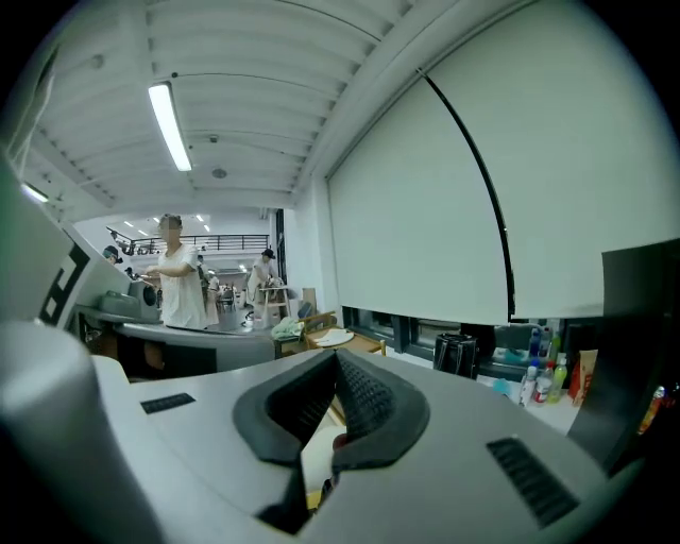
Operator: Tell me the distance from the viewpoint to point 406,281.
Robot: Depth: 109.6 centimeters.
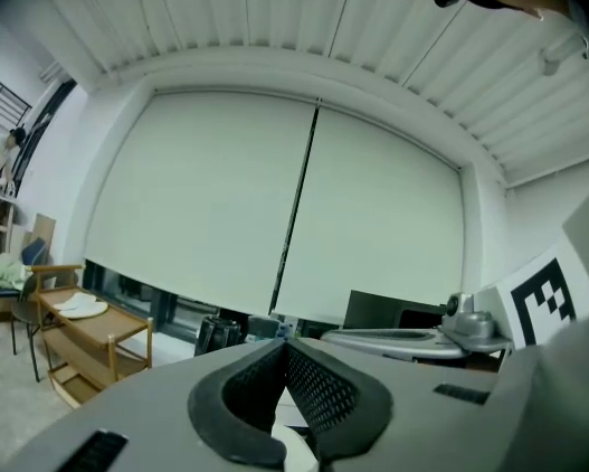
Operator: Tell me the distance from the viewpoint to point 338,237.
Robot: Depth: 111.5 centimeters.
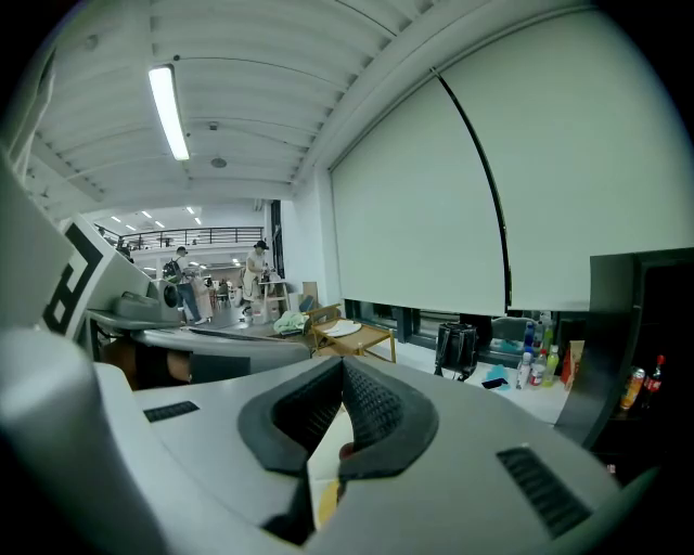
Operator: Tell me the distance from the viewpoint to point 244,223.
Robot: Depth: 612.3 centimeters.
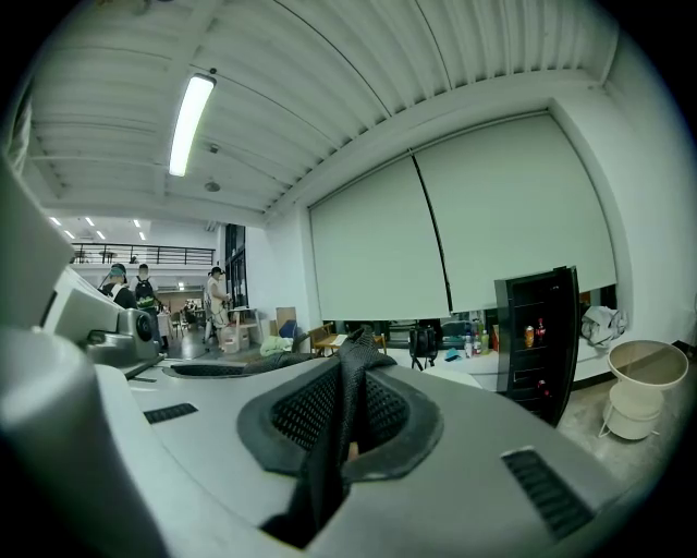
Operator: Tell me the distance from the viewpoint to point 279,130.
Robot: Depth: 134.0 centimeters.
